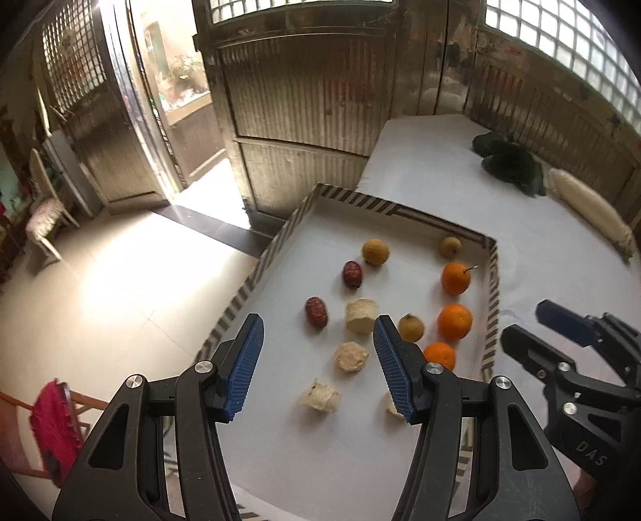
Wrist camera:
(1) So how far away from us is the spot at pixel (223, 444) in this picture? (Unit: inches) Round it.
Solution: 6 in
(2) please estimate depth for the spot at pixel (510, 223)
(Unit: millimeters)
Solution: 287 mm
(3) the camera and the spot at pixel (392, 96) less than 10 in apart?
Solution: no
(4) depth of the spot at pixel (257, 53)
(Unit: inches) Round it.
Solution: 23 in
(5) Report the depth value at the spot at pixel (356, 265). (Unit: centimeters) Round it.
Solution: 24 cm
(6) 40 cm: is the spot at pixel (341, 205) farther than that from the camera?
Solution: no
